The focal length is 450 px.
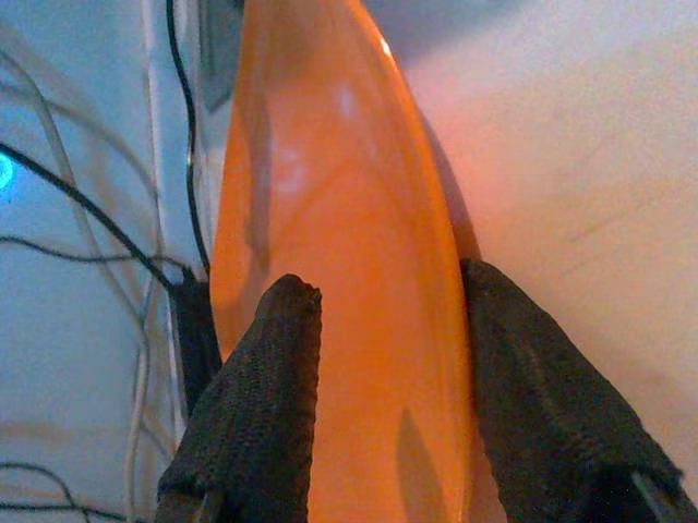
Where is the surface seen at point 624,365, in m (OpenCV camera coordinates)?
(0.050, 0.018, 0.080)

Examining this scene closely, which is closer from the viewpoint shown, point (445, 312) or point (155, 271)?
point (445, 312)

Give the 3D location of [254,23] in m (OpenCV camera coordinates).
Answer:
(-0.045, -0.112, 0.197)

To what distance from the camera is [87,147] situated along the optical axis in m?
0.36

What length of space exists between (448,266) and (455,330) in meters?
0.01

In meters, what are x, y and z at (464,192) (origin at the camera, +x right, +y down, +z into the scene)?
(0.026, -0.018, 0.104)

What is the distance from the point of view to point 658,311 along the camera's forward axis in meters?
0.07

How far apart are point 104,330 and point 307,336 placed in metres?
0.38

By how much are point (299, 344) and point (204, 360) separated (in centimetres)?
32.5

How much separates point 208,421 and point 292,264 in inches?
6.02

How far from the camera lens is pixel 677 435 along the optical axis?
7.4cm

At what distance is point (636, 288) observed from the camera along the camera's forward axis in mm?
78

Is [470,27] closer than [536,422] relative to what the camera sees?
No

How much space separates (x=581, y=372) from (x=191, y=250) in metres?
0.38

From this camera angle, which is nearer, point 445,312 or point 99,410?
point 445,312

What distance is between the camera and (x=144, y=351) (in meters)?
0.40

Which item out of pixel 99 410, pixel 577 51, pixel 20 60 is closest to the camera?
pixel 577 51

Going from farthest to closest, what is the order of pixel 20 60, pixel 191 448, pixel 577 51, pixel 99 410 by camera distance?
pixel 99 410 > pixel 20 60 > pixel 577 51 > pixel 191 448

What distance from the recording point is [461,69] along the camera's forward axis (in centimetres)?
10.2

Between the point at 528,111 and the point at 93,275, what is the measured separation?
1.266 feet

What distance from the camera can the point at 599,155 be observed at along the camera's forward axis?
82mm

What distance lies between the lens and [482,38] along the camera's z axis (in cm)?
9.7

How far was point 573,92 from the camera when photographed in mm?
84
